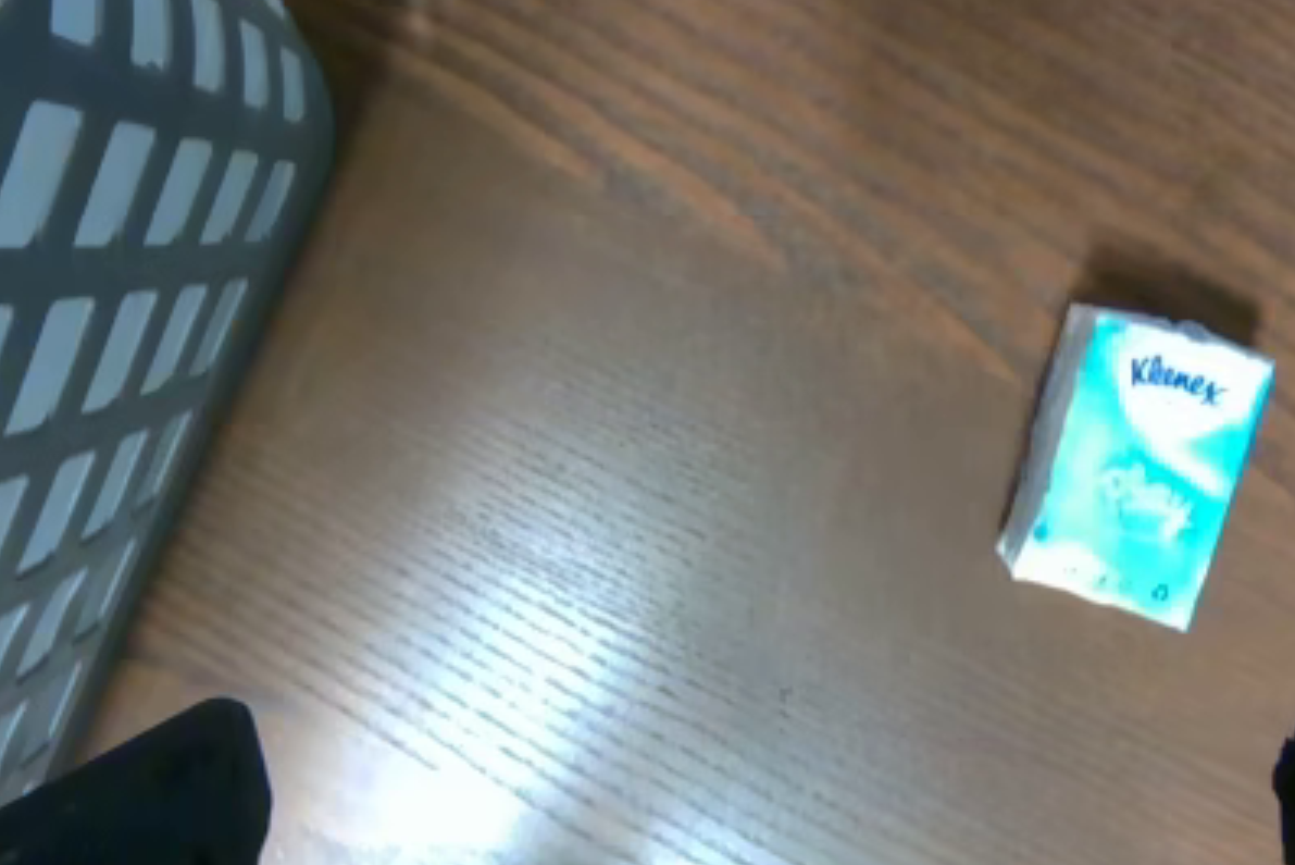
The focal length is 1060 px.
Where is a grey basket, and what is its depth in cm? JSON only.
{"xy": [24, 119], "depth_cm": 15.4}
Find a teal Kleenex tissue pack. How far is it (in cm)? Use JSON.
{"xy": [1156, 390], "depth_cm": 27.2}
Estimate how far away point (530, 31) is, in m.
0.298
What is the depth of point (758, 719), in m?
0.316
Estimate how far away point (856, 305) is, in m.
0.302
